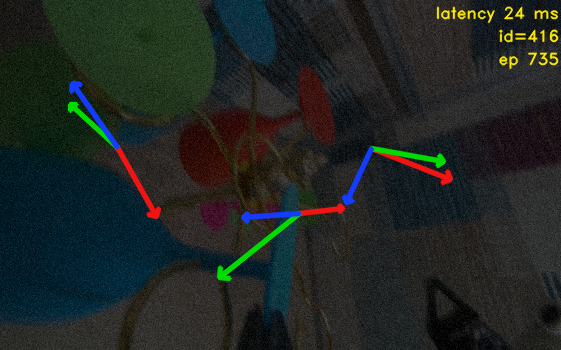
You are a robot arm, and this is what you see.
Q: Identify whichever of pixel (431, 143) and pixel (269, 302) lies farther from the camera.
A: Pixel (431, 143).
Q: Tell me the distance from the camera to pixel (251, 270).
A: Roughly 10.2 centimetres.
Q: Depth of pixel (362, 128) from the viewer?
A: Roughly 86.3 centimetres.
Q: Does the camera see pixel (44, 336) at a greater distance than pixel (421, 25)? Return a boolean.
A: False
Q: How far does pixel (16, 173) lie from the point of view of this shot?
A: Roughly 11.7 centimetres.
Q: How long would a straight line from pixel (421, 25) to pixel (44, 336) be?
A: Roughly 72.6 centimetres.
